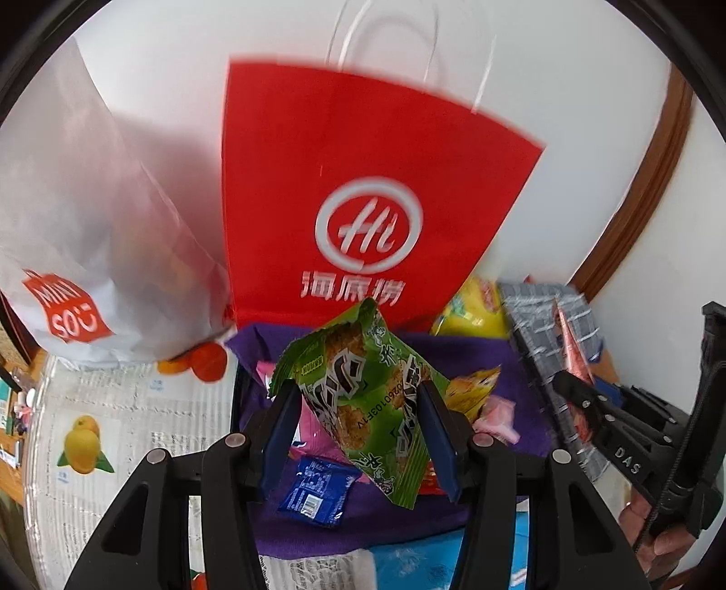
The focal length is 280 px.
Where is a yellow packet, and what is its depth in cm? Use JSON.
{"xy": [472, 390], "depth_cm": 25.5}
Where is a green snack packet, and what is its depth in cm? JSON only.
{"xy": [363, 390], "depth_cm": 9.8}
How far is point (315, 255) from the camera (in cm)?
22.0
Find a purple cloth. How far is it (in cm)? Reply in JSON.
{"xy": [458, 358], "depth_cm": 32.5}
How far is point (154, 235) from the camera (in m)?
0.17
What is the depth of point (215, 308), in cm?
26.5
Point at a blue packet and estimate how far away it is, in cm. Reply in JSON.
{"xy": [315, 492], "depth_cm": 18.5}
